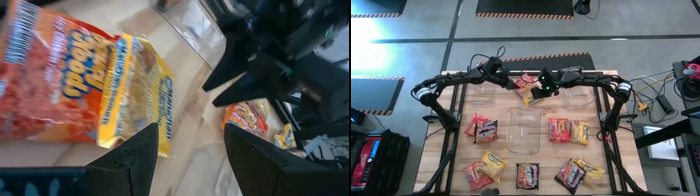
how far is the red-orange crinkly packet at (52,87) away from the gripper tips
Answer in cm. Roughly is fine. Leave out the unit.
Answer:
13
